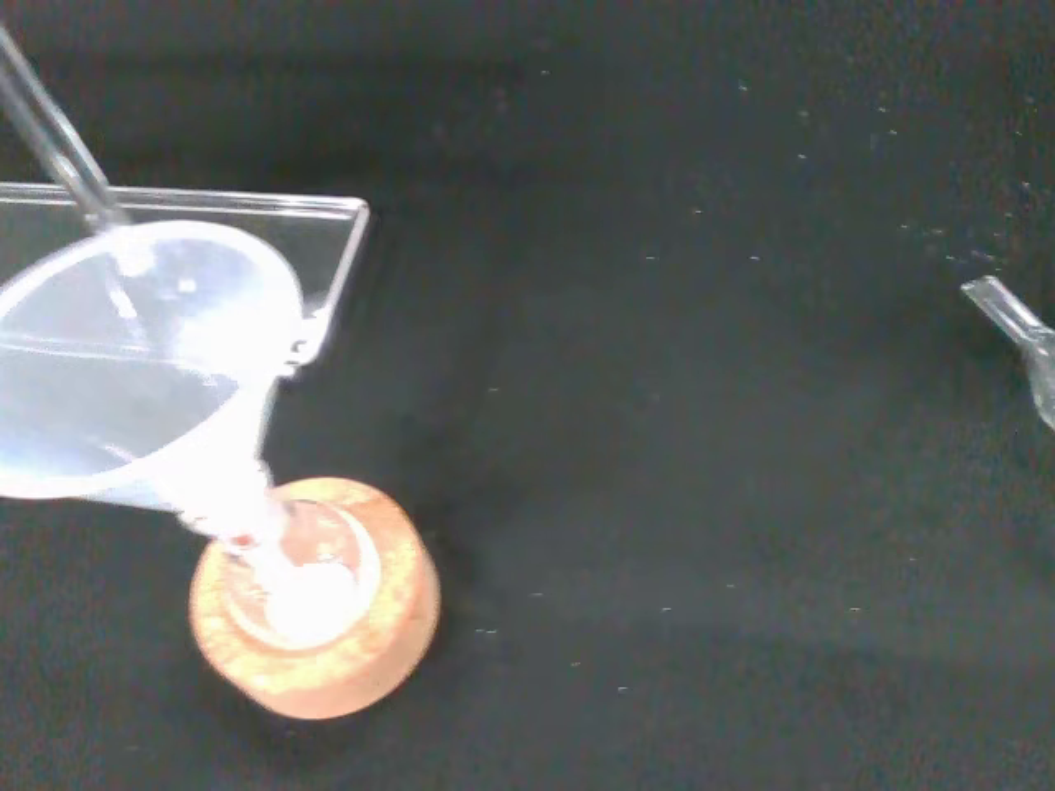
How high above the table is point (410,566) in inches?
1.2
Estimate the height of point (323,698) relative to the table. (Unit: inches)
0.8
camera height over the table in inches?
13.3
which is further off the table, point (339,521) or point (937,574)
point (339,521)
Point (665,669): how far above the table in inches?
0.0
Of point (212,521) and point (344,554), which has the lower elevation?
point (344,554)
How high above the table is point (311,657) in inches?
1.2
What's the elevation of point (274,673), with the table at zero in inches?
1.2
